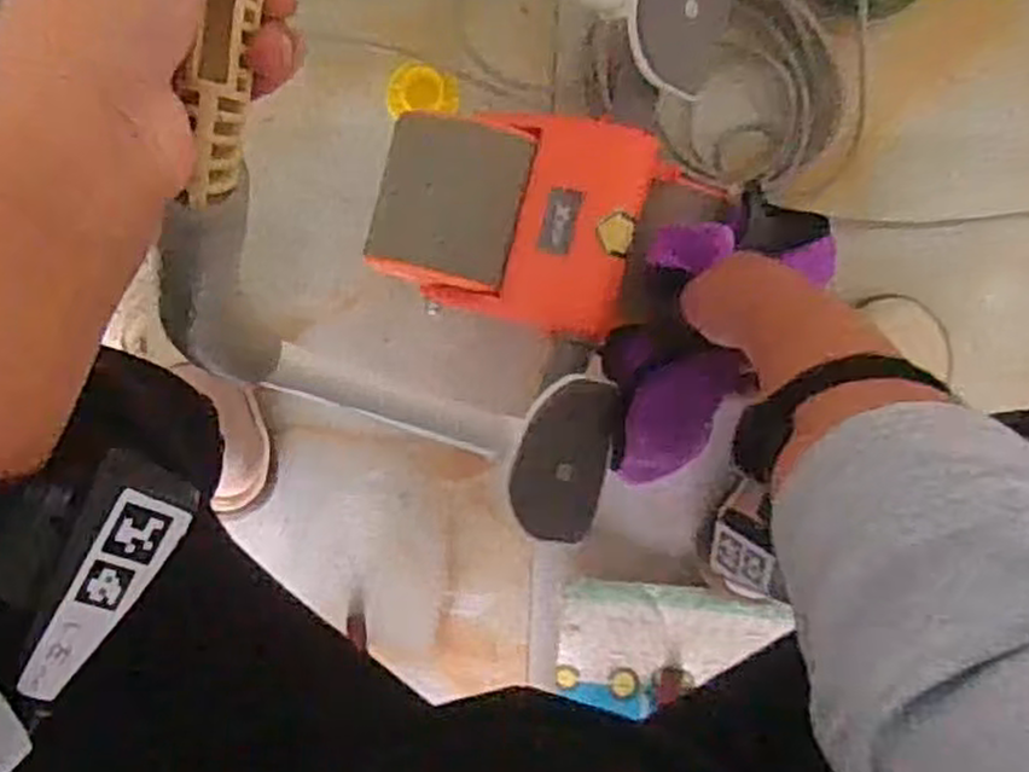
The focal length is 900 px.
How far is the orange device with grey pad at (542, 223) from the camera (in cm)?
57.3
